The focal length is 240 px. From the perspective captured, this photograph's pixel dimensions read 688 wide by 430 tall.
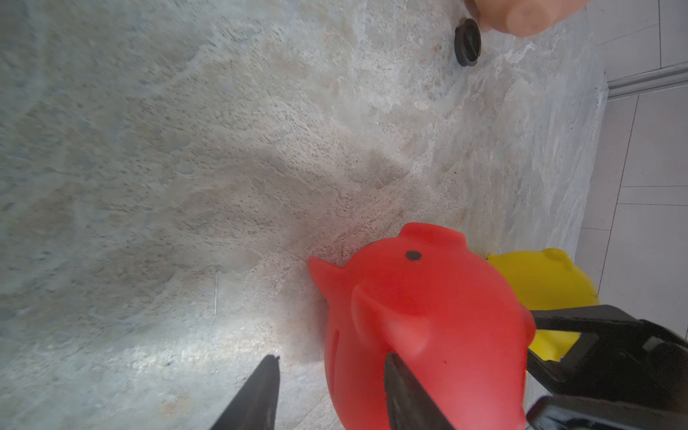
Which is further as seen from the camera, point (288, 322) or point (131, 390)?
point (288, 322)

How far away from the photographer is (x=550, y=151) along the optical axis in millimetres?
383

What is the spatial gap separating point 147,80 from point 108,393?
12.5 centimetres

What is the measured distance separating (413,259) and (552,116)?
16.97 inches

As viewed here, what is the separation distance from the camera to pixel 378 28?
0.16 meters

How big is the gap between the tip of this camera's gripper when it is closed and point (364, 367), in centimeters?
1.4

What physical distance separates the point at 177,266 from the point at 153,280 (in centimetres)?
1.0

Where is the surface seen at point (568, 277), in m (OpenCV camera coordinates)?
(0.216, 0.044, 0.220)

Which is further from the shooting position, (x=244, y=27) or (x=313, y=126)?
(x=313, y=126)

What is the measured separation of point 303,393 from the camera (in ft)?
0.53

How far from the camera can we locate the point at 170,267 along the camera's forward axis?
0.11 meters

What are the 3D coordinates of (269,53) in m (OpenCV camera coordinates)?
(-0.033, -0.083, 0.124)

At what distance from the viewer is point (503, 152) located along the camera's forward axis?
0.29 metres

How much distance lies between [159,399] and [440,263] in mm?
147

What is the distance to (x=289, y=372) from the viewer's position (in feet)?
0.50

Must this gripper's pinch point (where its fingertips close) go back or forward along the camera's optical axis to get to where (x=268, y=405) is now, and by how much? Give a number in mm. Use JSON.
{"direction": "back", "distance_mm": 17}

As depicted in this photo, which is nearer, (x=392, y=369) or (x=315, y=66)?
(x=392, y=369)

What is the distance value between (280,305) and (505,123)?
0.32 meters

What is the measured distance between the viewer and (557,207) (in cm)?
44.1

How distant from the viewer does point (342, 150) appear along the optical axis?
15.7cm

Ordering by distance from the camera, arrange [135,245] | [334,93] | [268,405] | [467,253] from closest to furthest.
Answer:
[268,405], [135,245], [467,253], [334,93]

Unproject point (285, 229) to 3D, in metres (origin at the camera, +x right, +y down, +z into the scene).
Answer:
(-0.029, 0.002, 0.141)

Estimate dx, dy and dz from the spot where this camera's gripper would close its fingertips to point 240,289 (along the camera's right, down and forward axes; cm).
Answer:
(-5.1, -1.8, 3.5)

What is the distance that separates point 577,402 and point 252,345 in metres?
0.17

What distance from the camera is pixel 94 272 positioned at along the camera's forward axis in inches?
3.78

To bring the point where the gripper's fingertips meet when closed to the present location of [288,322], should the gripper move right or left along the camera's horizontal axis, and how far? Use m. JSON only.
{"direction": "left", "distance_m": 0.028}

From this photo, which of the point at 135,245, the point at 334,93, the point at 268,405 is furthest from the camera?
the point at 334,93
